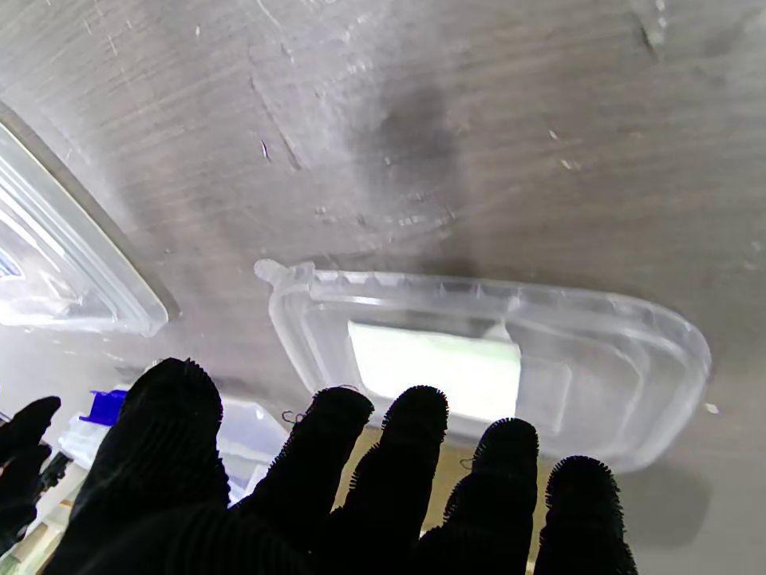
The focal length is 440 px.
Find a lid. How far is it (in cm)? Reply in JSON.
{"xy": [596, 374], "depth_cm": 16.9}
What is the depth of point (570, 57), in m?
0.098
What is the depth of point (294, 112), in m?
0.135
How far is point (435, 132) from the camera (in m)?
0.123
